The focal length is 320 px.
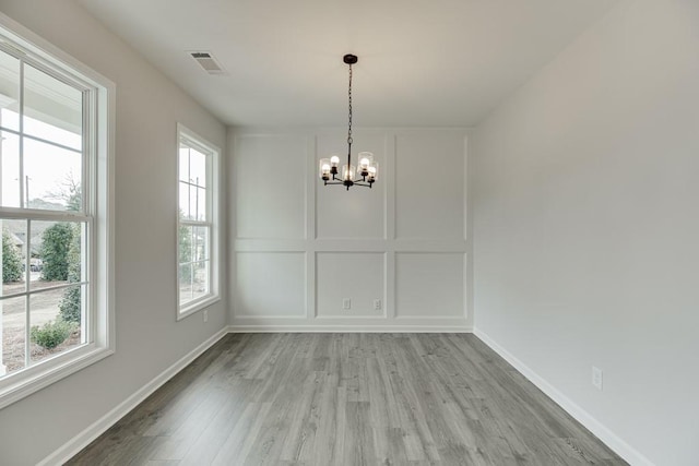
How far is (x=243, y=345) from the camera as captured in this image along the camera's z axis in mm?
3850

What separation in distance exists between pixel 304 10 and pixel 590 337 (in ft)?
9.57

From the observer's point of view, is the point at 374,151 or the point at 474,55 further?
the point at 374,151

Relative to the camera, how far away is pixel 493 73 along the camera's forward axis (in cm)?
289

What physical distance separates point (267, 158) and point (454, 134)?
257 centimetres

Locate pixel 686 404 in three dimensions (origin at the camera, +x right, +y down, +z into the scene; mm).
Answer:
(1657, 843, 1595)

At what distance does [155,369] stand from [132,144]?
73.8 inches

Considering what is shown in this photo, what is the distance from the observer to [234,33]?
2.33 metres

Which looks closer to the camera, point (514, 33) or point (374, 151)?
point (514, 33)

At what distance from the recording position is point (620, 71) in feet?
6.54

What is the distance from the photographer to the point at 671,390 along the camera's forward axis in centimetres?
167

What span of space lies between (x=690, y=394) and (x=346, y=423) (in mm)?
1894

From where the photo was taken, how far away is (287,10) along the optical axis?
2.08m

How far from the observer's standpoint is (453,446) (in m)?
2.03

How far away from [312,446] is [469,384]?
5.05 feet

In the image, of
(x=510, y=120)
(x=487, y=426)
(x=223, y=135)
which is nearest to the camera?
(x=487, y=426)

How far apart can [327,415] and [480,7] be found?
9.63 ft

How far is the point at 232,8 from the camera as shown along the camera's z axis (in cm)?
206

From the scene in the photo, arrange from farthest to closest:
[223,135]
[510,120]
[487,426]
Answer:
[223,135] > [510,120] > [487,426]

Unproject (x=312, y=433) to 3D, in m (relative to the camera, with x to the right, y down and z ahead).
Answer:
(-0.24, 1.33, 2.15)

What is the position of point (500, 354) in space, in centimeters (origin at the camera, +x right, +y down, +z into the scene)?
(166, 133, 356)

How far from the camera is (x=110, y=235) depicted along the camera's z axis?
88.8 inches

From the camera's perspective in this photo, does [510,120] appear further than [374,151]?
No
